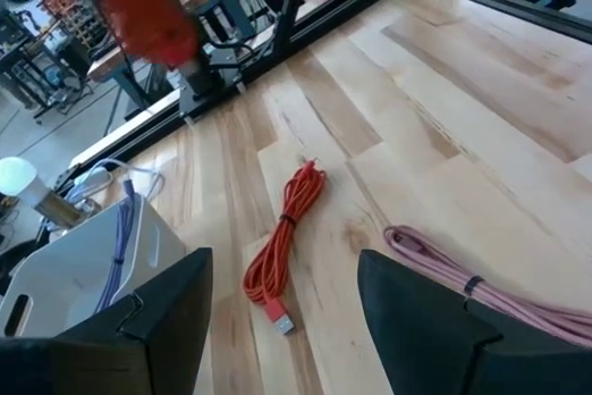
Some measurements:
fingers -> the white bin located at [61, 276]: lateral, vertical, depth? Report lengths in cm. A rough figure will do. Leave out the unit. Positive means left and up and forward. (+25, -18, +30)
